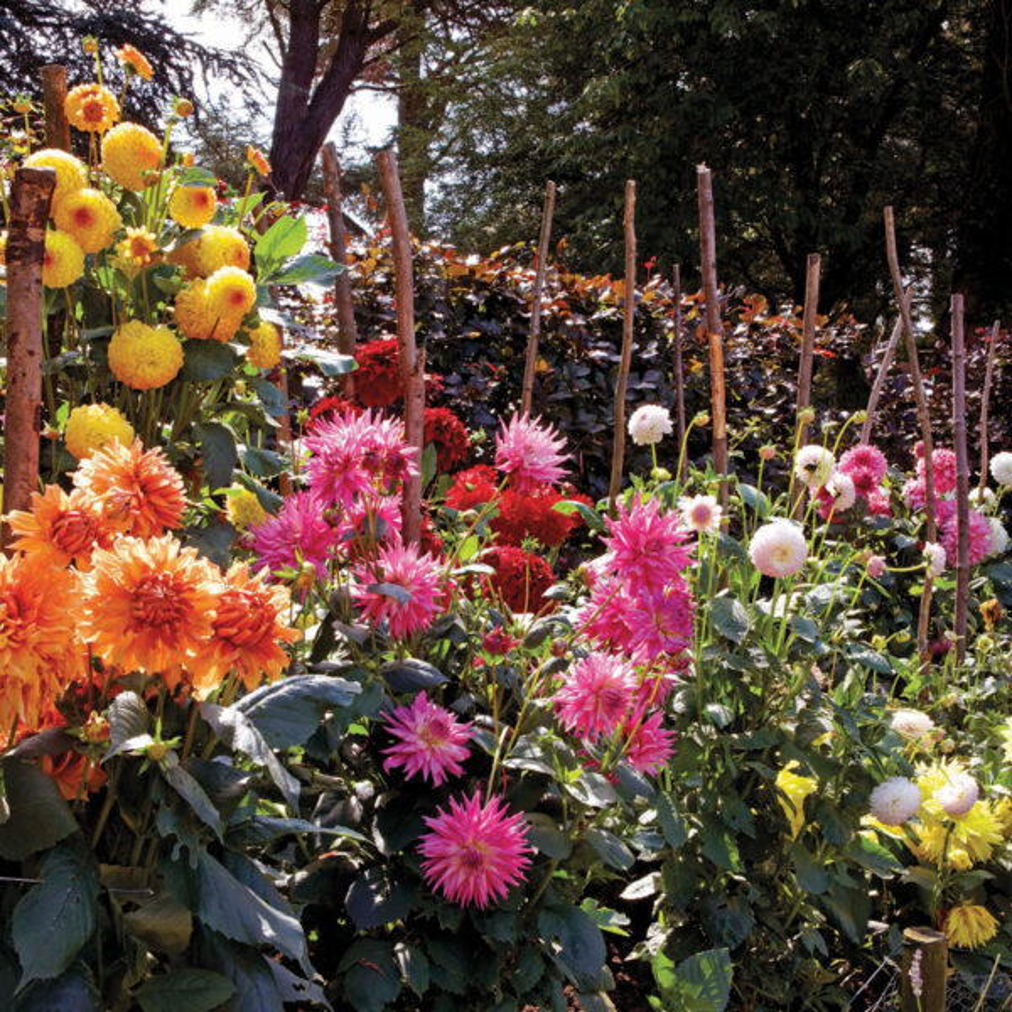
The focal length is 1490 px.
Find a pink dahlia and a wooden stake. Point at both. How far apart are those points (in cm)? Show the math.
Pink dahlia: at (474, 850), depth ≈ 197.8 cm
Wooden stake: at (925, 427), depth ≈ 349.3 cm
Difference across the image ≈ 121.2 cm
Depth difference = 349.3 - 197.8 = 151.5 cm
Straight-line distance = √(difference across the image² + depth difference²) = √(121.2² + 151.5²) = 194.0 cm
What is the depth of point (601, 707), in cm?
205.4
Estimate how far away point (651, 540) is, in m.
2.06
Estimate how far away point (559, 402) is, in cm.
476.4
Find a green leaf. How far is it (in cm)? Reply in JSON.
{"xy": [56, 913], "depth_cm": 156.1}
